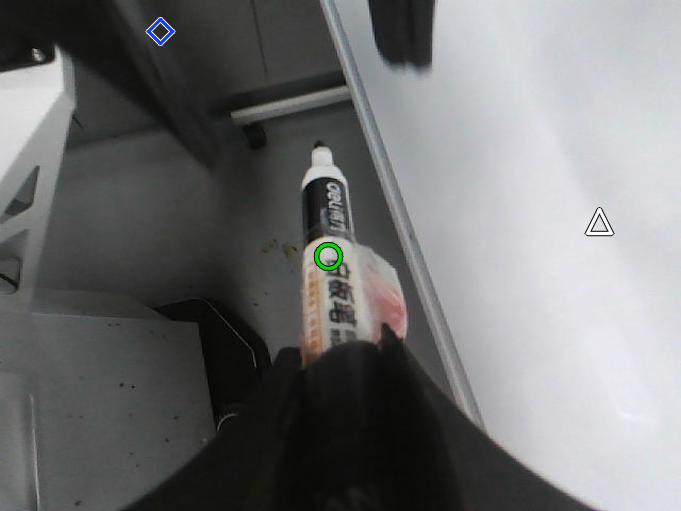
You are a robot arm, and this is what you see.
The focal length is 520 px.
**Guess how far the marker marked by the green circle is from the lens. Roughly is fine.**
133 millimetres

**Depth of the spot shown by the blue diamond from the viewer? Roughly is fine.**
126 millimetres

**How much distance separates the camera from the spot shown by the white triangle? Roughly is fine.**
300 millimetres

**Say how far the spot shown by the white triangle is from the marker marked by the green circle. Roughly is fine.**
226 millimetres

